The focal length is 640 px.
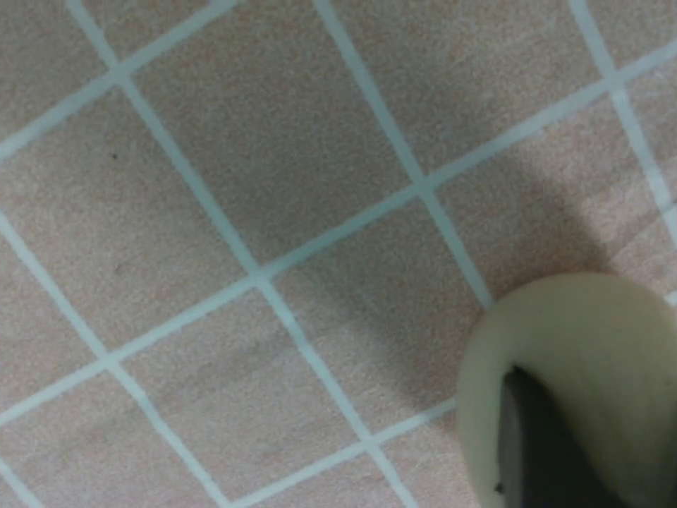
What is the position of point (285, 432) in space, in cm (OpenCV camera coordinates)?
(-1.3, 4.3, 15.4)

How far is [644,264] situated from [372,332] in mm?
60

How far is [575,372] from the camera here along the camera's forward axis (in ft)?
0.32

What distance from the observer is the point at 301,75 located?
0.13 meters

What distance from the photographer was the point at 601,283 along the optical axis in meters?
0.12

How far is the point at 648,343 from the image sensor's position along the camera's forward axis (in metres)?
0.10

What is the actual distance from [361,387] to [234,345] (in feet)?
0.10

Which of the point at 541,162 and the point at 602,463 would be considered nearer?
the point at 602,463

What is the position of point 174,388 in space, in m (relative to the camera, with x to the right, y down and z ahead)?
(-0.039, 0.032, 0.151)

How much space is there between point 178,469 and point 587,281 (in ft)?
0.35

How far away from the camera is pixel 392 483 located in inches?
6.19

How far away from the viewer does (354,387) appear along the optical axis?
14.9 cm

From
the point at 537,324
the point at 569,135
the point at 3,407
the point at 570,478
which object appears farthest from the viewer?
the point at 3,407

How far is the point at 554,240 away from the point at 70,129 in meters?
0.10

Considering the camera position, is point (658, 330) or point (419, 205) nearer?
point (658, 330)

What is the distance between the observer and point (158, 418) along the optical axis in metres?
0.15

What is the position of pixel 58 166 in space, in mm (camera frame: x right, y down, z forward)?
(-59, -18, 135)

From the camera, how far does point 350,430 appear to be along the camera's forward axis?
153 mm

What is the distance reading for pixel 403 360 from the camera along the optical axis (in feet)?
0.48

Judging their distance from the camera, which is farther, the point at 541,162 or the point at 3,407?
the point at 3,407

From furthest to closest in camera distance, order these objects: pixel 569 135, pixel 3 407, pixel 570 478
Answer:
pixel 3 407
pixel 569 135
pixel 570 478

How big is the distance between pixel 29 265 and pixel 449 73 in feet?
0.33

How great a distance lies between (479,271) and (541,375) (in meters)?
0.04
